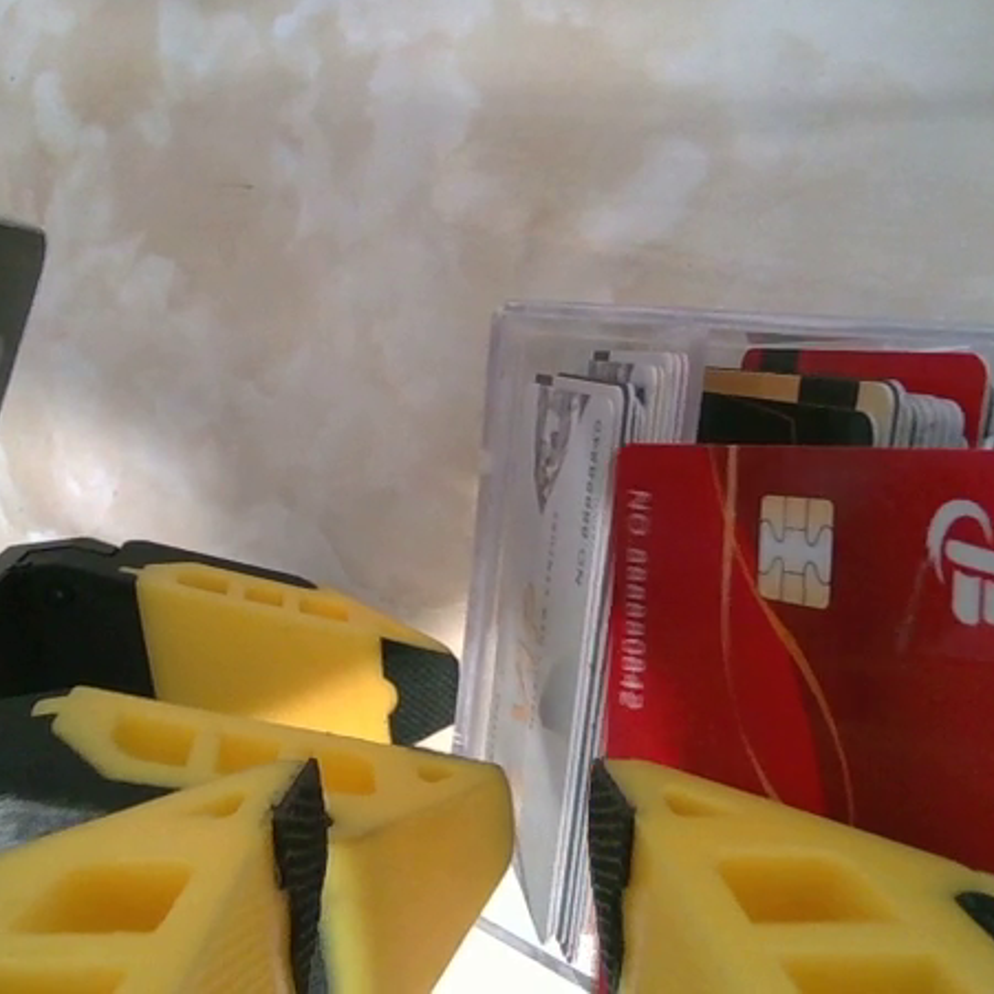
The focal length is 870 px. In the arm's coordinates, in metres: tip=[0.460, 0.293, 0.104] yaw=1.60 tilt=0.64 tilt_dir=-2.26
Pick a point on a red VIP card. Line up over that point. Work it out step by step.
Red VIP card: pixel (854, 629)
Going straight down, the gripper lands at: (673, 631)
Error right in the image ≈ 0.037 m
Error up in the image ≈ 0.017 m
Image right, in the arm's axes = (cos(yaw), sin(yaw)) = (cos(1.60), sin(1.60)) = (-0.029, 1.000)
Image up, in the arm's axes = (-sin(yaw), cos(yaw)) = (-1.000, -0.029)
Move = error right · image right + error up · image up = 0.037 · (-0.029, 1.000) + 0.017 · (-1.000, -0.029) = (-0.018, 0.037) m
Target = tip + move = (0.460, 0.293) + (-0.018, 0.037) = (0.442, 0.330) m
Distance to move = √((-0.018)² + 0.037²) = 0.041 m
Already lined up (within 0.02 m)? 0.041 ≥ 0.02, so no
